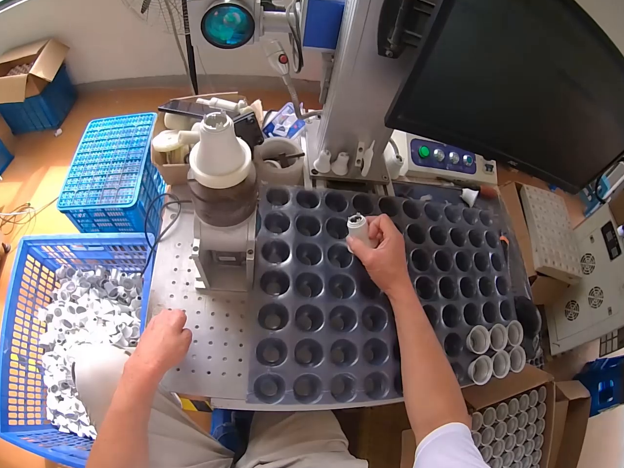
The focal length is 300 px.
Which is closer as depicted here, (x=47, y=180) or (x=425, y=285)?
(x=425, y=285)

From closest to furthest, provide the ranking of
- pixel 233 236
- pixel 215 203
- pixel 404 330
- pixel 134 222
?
pixel 215 203 → pixel 233 236 → pixel 404 330 → pixel 134 222

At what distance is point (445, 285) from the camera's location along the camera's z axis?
20.70 inches

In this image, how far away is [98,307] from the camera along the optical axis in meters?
0.949

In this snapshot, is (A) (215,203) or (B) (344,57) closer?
(A) (215,203)

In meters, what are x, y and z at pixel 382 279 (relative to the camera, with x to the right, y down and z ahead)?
(0.108, 0.068, 0.442)

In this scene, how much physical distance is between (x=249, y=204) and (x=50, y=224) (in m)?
1.713

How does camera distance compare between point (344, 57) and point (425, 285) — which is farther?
point (425, 285)

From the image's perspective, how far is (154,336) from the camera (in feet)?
1.092

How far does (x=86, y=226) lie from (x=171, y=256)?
107.8cm

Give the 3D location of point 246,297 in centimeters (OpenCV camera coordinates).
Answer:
(-10.9, 10.7, 49.3)

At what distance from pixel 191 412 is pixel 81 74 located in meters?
2.405

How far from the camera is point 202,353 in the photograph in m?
0.427

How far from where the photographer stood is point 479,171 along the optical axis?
2.416ft

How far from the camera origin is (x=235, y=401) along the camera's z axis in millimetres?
431

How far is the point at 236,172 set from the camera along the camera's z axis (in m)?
0.285

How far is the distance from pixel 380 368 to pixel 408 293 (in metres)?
0.122

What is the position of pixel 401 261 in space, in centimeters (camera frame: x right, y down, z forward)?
(13.8, 4.2, 44.9)

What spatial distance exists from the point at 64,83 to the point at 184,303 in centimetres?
225.9

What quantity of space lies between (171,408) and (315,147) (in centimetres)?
54.7

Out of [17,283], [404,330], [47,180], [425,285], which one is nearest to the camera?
[404,330]

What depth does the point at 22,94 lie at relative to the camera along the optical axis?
1.114m

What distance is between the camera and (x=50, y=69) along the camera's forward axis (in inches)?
49.28
